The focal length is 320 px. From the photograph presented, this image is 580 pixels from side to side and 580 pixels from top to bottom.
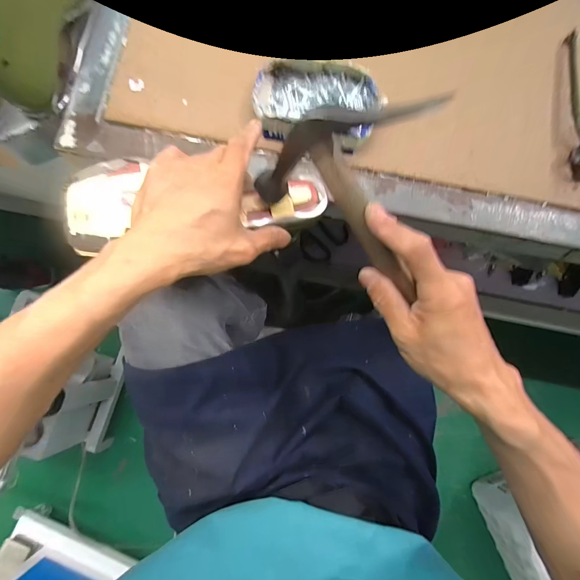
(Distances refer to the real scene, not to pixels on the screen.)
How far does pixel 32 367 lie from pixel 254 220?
19.1 centimetres

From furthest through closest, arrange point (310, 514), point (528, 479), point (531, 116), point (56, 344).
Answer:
point (531, 116) > point (310, 514) > point (528, 479) > point (56, 344)

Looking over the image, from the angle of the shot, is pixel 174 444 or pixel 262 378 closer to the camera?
pixel 174 444

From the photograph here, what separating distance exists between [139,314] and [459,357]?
0.28 metres

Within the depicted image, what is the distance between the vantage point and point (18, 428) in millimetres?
199

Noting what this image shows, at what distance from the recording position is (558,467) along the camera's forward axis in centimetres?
21.0

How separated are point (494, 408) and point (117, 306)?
0.861 ft

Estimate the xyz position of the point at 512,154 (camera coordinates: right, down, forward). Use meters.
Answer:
(0.249, -0.149, 0.360)

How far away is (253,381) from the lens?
38.2cm

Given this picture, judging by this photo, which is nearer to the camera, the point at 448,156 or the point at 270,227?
the point at 270,227

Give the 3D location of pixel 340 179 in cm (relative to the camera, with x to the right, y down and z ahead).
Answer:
(3.4, -7.2, 21.6)

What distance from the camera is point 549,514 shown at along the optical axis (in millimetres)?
221

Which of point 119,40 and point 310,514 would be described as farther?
point 119,40

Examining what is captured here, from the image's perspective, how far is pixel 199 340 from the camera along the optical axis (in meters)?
0.34

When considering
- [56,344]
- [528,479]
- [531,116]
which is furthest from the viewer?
[531,116]

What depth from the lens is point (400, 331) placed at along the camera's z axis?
0.23m

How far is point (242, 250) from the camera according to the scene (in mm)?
251

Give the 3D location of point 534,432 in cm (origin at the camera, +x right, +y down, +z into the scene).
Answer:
(16.9, 9.9, 21.0)

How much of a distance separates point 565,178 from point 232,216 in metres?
0.35

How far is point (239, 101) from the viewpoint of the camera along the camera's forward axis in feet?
1.21

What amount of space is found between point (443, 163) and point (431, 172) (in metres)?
0.02

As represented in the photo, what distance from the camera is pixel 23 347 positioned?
0.614 feet

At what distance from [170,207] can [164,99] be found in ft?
0.69
